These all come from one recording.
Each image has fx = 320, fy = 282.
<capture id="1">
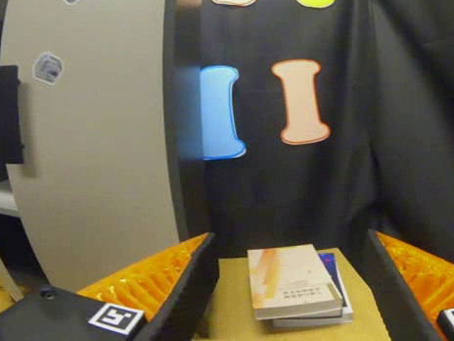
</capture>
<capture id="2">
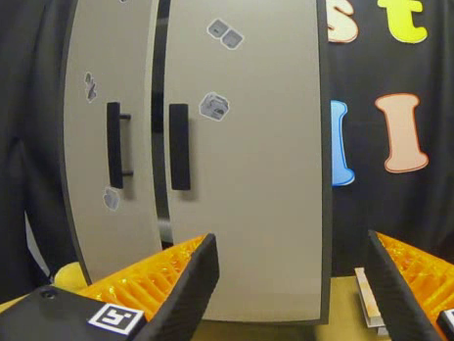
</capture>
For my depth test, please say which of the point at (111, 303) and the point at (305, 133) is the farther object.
point at (305, 133)

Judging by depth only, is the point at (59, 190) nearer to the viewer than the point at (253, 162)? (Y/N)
N

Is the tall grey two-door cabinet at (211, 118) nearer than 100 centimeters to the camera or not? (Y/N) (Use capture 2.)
Y

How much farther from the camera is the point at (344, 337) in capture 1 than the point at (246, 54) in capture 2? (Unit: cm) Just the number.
10.7

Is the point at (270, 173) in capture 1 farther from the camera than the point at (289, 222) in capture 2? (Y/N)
Y

